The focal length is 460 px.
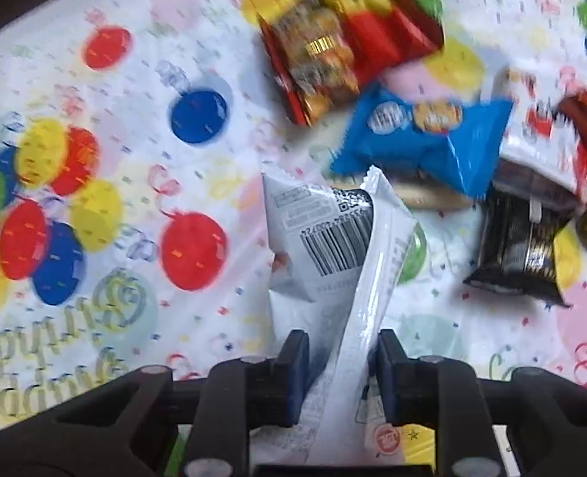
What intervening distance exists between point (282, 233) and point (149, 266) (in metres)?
0.112

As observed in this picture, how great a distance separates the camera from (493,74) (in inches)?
10.69

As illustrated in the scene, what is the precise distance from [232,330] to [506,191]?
16.1cm

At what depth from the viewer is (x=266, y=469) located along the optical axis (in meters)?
0.063

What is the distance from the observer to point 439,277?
0.754 ft

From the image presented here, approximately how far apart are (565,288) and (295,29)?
21.2 centimetres

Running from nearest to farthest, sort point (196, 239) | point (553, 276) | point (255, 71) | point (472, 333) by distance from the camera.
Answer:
point (553, 276) → point (472, 333) → point (196, 239) → point (255, 71)

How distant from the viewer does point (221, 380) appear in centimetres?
9.4

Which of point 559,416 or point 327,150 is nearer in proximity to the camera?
point 559,416

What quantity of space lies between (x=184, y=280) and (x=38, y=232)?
0.109 meters

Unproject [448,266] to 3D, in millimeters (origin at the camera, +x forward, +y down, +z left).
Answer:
(231, 15, -82)

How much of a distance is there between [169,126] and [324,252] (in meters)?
0.168

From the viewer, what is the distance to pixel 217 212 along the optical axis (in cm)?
25.2

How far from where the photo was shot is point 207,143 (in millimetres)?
268

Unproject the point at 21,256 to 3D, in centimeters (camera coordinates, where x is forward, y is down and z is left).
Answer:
(25.3, 1.2, 17.4)

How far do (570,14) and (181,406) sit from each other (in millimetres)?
387

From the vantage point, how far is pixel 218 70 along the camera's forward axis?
0.942ft

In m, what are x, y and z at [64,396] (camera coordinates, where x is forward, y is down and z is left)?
(0.221, 0.087, 0.130)

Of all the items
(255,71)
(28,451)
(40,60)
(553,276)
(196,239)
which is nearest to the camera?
(28,451)

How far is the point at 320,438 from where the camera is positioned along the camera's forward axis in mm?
132

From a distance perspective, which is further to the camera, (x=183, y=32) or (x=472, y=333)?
(x=183, y=32)

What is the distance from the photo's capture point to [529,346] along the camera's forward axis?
0.698 ft

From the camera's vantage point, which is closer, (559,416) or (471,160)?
(559,416)
